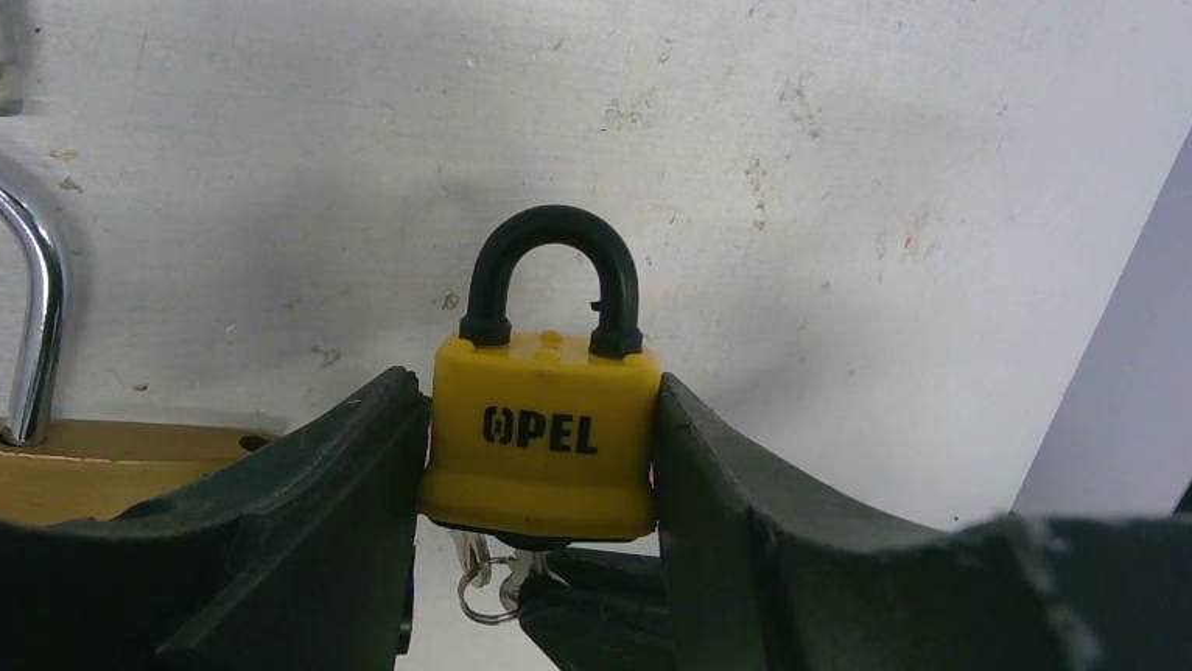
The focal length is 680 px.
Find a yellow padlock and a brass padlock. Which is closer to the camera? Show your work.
Yellow padlock: at (543, 397), depth ≈ 12.4 cm
Brass padlock: at (49, 472), depth ≈ 14.4 cm
Depths: 12.4 < 14.4
Answer: yellow padlock
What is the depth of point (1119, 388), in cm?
49.0
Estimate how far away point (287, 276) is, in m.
0.170
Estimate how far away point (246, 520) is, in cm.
6.7
